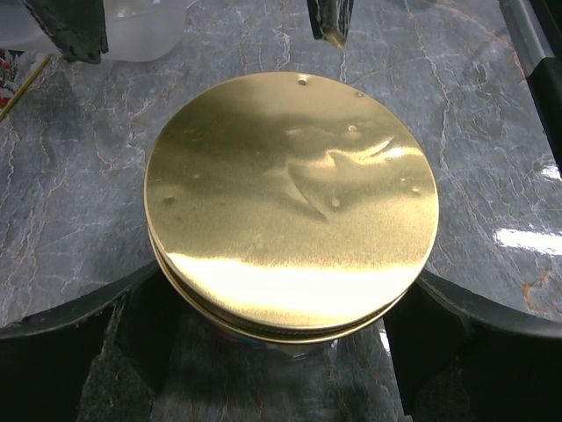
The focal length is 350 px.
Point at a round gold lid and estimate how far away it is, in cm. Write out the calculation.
Pixel: (291, 204)
Endpoints: (145, 195), (437, 206)
Size in the image = sqrt((437 - 145)**2 + (206 - 195)**2) = 292 px
True size ~ 7.8 cm
Distance from the camera = focal length * true size / size in the image = 350 * 7.8 / 292 = 9.3 cm
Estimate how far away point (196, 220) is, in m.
0.09
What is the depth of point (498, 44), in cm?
27.3
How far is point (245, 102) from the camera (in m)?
0.10
